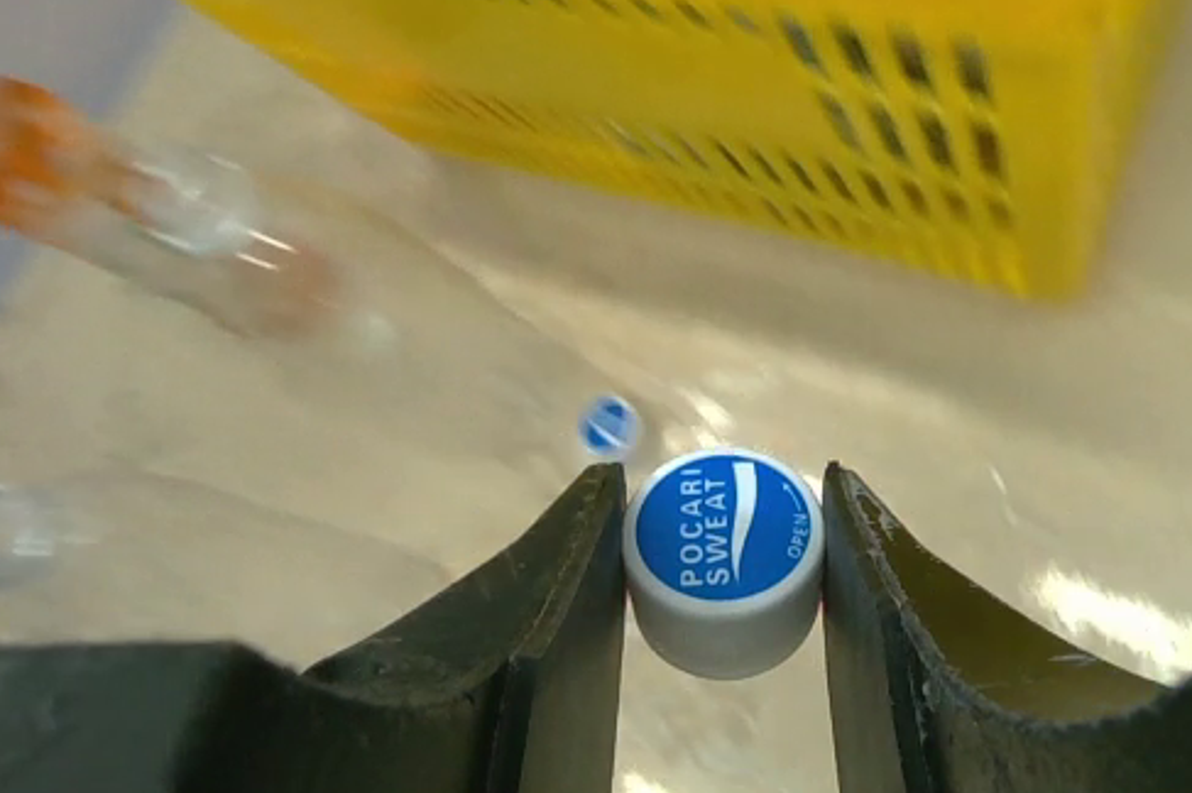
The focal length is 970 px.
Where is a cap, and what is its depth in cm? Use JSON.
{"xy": [723, 534], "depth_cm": 13.4}
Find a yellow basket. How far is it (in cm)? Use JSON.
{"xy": [906, 81], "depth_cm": 24.3}
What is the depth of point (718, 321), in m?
0.442
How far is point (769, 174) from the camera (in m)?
0.361
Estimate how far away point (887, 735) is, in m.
0.082
